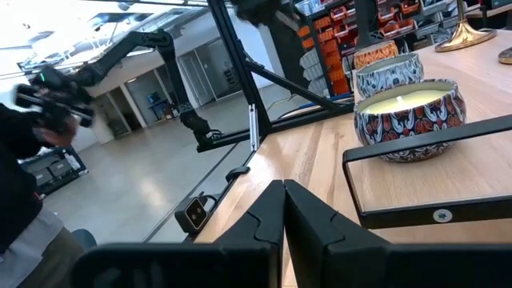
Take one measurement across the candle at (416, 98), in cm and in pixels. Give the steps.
Real span ~ 5.2 cm
Endpoints: (364, 113), (447, 90)
Span in pixels = sqrt((447 - 364)**2 + (113 - 90)**2) = 86 px
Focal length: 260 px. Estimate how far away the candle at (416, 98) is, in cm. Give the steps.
Distance = focal length * real span / span in pixels = 260 * 5.2 / 86 = 15.7 cm
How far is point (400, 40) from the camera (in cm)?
205.9
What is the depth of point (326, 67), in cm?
295.7
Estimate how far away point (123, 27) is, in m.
5.264
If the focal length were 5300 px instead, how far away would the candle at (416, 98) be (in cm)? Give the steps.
Distance = focal length * real span / span in pixels = 5300 * 5.2 / 86 = 320.5 cm
